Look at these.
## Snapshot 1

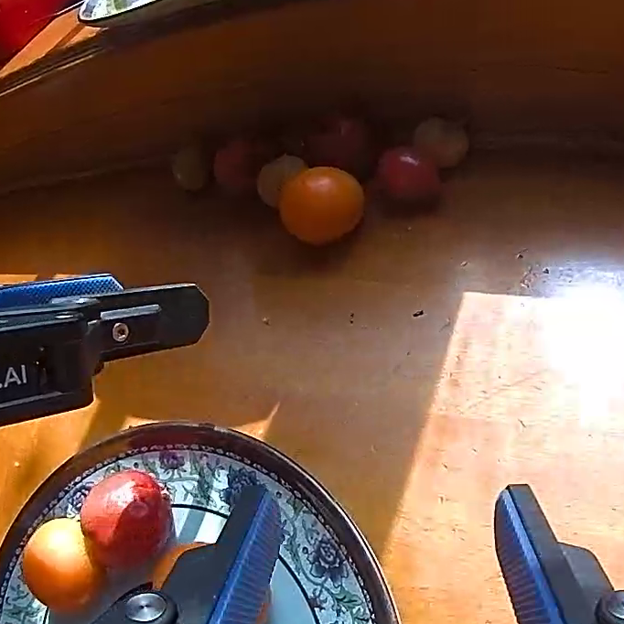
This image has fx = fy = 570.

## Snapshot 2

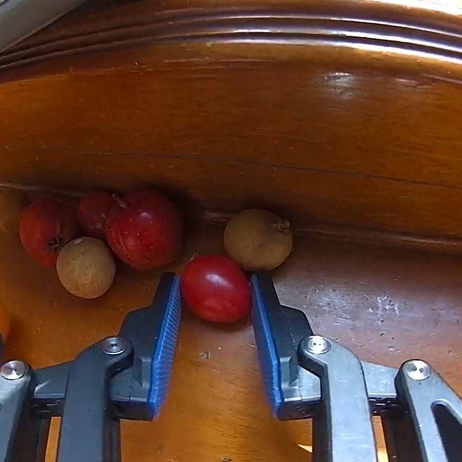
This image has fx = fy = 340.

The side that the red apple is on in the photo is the left.
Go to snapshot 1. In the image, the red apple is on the left.
